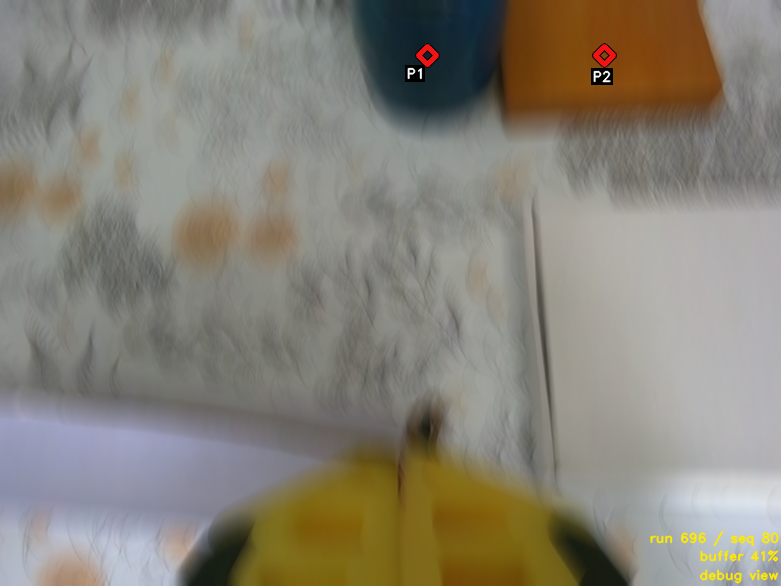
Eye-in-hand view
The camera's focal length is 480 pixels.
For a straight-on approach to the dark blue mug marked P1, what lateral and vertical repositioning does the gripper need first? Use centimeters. To aim the arm at the dark blue mug marked P1, jog it 1.7 cm right and 7.9 cm up.
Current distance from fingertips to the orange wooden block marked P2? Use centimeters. The separation between the fingertips and the orange wooden block marked P2 measures 28.4 cm.
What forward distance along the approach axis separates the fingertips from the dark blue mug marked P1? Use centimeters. Depth-wise, along the approach, the dark blue mug marked P1 lies in front of the fingers by 19.8 cm.
